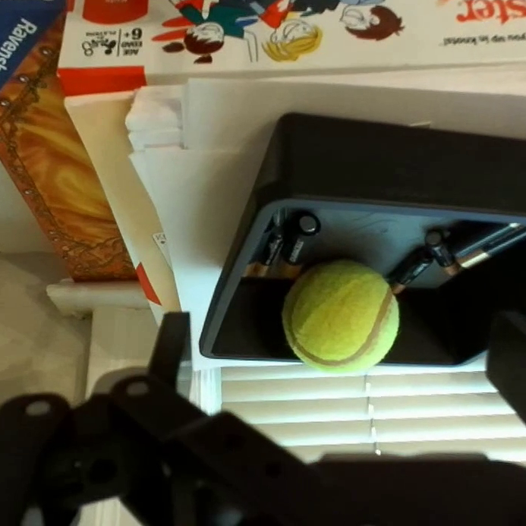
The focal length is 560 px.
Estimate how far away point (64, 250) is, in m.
0.43
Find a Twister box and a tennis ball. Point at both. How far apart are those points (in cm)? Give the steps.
Twister box: pixel (267, 27), depth ≈ 22.5 cm
Tennis ball: pixel (341, 319), depth ≈ 28.6 cm
Offset across the image ≈ 13.2 cm
Depth offset = 28.6 - 22.5 = 6.1 cm
Total distance = √(offset across the image² + depth offset²) = √(13.2² + 6.1²) = 14.5 cm
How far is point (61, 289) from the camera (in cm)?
47.1
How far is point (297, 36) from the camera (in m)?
0.22
